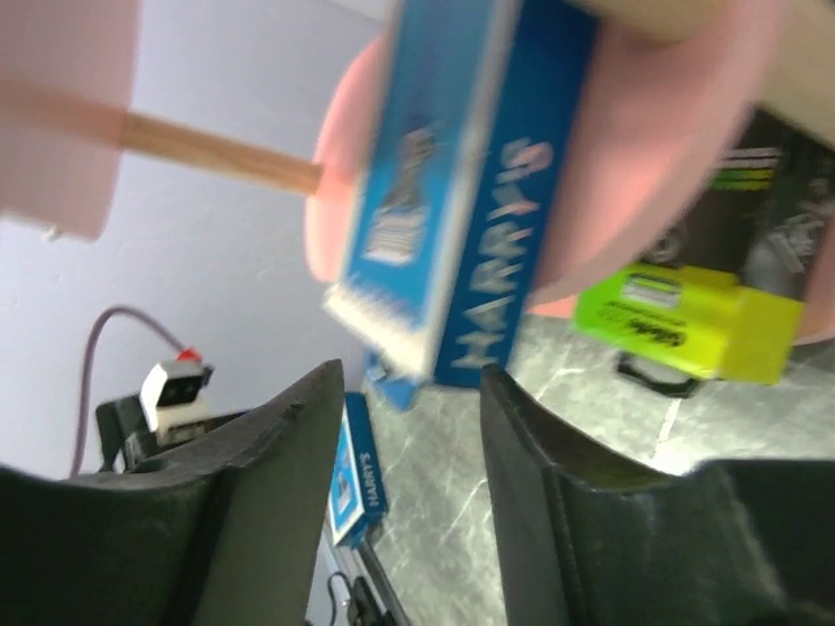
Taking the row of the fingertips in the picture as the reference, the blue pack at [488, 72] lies above it.
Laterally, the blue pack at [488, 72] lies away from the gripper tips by 2.4 cm right.
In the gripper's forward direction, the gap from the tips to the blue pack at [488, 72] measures 7.6 cm.
